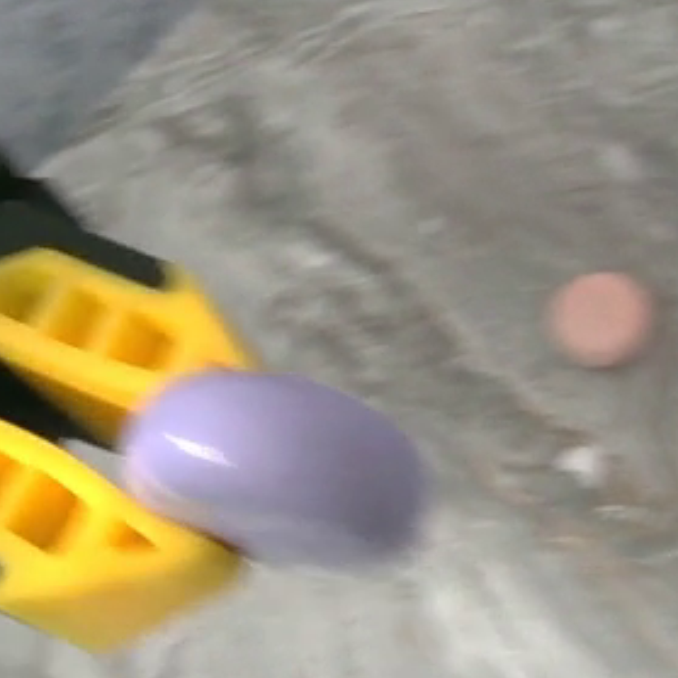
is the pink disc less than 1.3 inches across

Nope.

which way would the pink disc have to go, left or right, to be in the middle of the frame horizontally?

Left.

